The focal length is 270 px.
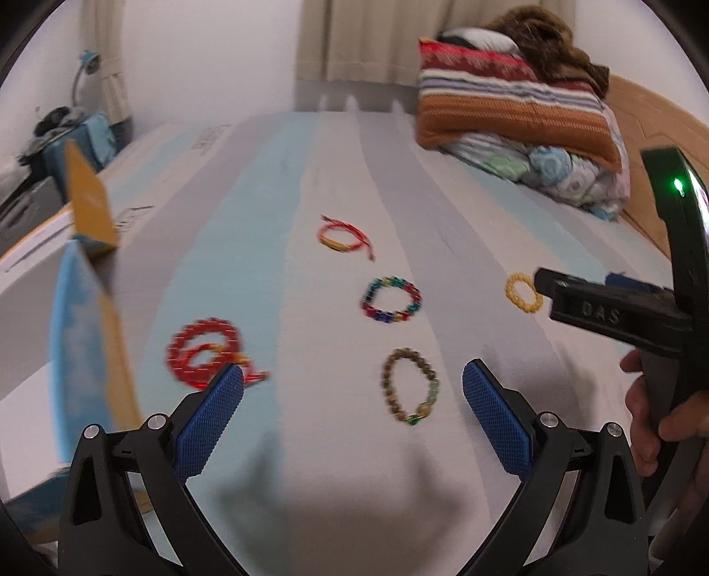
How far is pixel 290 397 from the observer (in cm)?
20.9

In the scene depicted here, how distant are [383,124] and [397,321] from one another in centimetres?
88.8

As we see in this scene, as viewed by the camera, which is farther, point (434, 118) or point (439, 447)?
point (434, 118)

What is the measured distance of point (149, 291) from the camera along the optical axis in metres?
0.275

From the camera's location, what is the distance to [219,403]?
84 millimetres

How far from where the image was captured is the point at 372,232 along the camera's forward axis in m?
0.389

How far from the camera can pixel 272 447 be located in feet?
0.585

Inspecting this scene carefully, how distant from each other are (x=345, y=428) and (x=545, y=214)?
65.9 cm

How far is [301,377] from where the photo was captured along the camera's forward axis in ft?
0.730

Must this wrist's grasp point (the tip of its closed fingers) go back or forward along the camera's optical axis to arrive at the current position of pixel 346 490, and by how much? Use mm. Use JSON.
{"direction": "forward", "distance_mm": 29}

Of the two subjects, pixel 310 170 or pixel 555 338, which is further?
pixel 310 170

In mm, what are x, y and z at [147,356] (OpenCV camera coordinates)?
(-209, 66, 215)

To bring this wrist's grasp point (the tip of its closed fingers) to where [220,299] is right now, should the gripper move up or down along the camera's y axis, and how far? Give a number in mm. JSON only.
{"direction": "up", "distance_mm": 26}

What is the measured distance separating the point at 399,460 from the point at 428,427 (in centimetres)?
3.7

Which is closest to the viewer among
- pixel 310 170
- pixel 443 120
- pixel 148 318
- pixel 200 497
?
pixel 200 497

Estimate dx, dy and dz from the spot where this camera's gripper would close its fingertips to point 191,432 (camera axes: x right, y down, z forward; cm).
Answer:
(-4.8, 0.8, -6.7)

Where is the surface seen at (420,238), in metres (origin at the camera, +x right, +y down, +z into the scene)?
(0.101, -0.078, 0.389)

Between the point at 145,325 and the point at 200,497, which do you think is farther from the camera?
the point at 145,325

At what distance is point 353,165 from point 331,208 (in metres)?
0.238

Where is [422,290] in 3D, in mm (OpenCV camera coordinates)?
(82, -1, 308)

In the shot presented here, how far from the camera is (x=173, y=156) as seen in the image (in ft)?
2.192

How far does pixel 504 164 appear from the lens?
67.5cm

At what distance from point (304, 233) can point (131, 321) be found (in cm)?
26.1

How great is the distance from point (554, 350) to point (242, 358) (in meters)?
0.340

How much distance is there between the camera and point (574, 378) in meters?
0.224

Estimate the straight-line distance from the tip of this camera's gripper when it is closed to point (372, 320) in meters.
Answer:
0.143

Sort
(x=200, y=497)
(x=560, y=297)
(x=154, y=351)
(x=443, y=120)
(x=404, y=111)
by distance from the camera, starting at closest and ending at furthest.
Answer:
1. (x=560, y=297)
2. (x=200, y=497)
3. (x=154, y=351)
4. (x=443, y=120)
5. (x=404, y=111)
